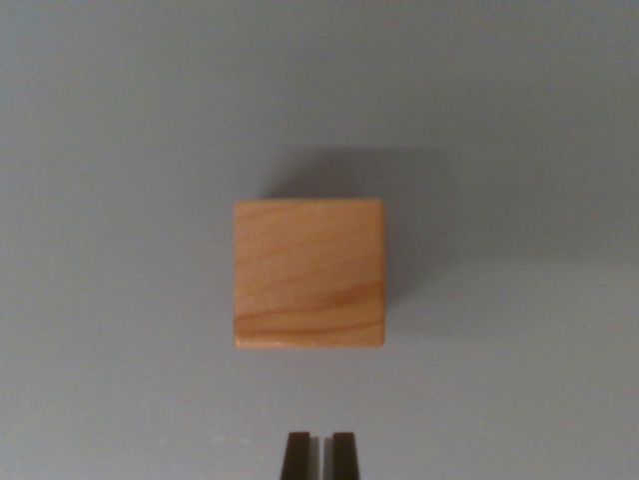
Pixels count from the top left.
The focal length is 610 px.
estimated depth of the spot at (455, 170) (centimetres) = 21.9
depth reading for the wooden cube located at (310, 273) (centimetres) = 17.7
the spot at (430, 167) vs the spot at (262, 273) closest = spot at (262, 273)
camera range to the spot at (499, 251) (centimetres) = 21.9
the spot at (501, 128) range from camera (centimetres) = 21.8
